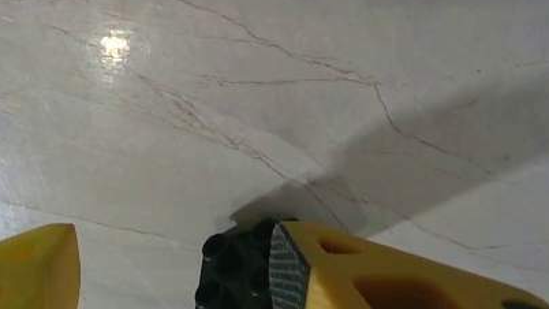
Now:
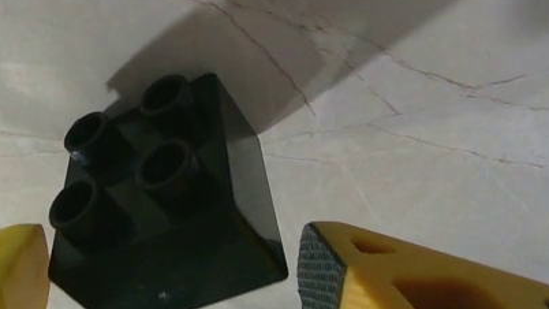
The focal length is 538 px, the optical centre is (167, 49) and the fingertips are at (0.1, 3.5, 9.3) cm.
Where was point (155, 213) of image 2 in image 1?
[255, 307]
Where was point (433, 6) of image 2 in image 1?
[439, 197]
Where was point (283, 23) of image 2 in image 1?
[341, 196]
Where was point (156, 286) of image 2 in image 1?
out of view
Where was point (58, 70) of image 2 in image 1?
[202, 206]
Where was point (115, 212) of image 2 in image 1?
[233, 303]
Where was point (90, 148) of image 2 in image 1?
[218, 257]
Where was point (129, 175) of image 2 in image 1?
[240, 279]
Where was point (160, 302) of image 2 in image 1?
out of view
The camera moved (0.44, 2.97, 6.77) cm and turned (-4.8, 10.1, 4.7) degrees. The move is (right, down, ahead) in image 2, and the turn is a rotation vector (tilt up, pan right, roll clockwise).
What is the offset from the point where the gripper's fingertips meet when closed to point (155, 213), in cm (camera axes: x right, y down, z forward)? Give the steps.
In image 1: (255, 307)
Lens distortion: small, but the parallax is too slight for a reliable depth
Estimated depth ≈ 7.8 cm
Right of the camera = (x - centre x) · depth / focal length = (155 - 167) · 7.8 / 538 = -0.2 cm
Down from the camera = (y - centre y) · depth / focal length = (213 - 49) · 7.8 / 538 = 2.4 cm
Offset = (right, down, depth) - fingertips = (-0.2, 2.4, 7.8) - (0.1, 3.5, 9.3) = (-0.3, -1.1, -1.5) cm
If I closed now, would that point be between the fingertips? maybe
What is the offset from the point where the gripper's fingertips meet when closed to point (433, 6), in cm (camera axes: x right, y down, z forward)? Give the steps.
In image 1: (439, 197)
Lens distortion: small
With the camera's turn undone = (439, 197) rotated by (4.8, -10.1, -4.7) degrees = (333, 124)
Shift in y = 124 - 6 = 118 px
Pixels from centre = 124 - 49 = 75 px
Depth = (focal length · move down - pixels from centre · move ahead) / shift = (538 · 2.97 - 75 · 6.77) / 118 = (1597.86 - 507.75) / 118 = 1090.11 / 118 = 9.2 cm
Right of the camera = (x - centre x) · depth / focal length = (433 - 167) · 9.2 / 538 = 4.5 cm
Down from the camera = (y - centre y) · depth / focal length = (6 - 49) · 9.2 / 538 = -0.7 cm
Offset = (right, down, depth) - fingertips = (4.5, -0.7, 9.2) - (0.1, 3.5, 9.3) = (4.4, -4.2, -0.1) cm
If I closed now, would that point be between the fingertips? no
